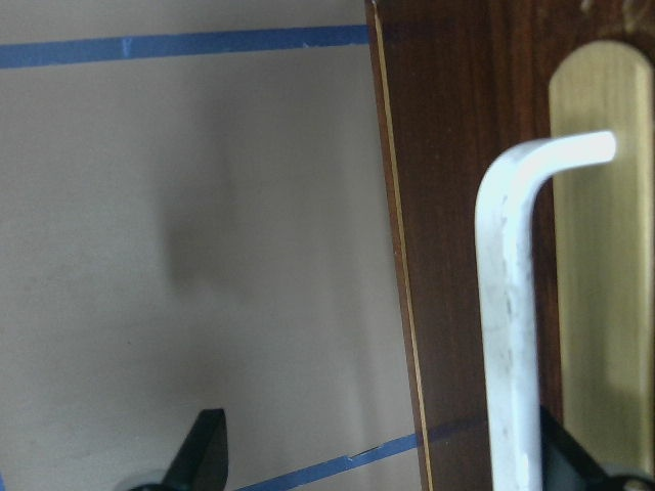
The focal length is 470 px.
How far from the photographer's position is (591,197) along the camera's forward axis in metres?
0.127

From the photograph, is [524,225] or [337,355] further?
[337,355]

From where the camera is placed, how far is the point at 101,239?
0.230m

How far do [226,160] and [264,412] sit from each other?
14.1 cm

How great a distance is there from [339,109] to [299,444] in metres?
0.191

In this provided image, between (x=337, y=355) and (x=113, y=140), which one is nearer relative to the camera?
(x=113, y=140)

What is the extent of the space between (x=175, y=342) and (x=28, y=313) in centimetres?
6.9

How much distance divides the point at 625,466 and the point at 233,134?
8.21 inches

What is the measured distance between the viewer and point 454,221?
209mm

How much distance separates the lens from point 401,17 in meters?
0.218

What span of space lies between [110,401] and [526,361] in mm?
207

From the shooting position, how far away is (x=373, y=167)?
266 millimetres

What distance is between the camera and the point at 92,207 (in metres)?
0.226

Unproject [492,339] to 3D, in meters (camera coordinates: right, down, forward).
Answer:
(0.044, 0.025, 0.129)

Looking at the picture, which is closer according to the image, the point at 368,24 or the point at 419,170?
the point at 419,170

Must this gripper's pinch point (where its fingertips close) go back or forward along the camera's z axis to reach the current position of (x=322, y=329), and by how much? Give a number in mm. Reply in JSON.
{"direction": "forward", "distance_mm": 110}

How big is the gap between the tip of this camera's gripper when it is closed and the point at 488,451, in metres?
0.097

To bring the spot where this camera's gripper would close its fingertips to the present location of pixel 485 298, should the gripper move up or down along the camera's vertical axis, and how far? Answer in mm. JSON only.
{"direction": "up", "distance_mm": 44}

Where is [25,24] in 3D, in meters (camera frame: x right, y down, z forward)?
(-0.135, -0.099, 0.208)

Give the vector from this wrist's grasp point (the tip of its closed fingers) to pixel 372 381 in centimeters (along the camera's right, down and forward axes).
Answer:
(1.3, 2.3, 12.4)

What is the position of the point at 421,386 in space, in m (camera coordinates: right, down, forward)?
(0.053, 0.081, 0.278)

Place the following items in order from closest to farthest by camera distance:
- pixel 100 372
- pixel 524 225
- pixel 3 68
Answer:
pixel 524 225
pixel 3 68
pixel 100 372

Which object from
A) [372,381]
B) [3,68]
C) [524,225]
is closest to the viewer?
[524,225]

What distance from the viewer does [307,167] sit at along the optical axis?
255 millimetres

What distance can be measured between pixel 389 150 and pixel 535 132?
111 mm

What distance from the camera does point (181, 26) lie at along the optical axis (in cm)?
22.7

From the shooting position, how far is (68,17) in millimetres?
213
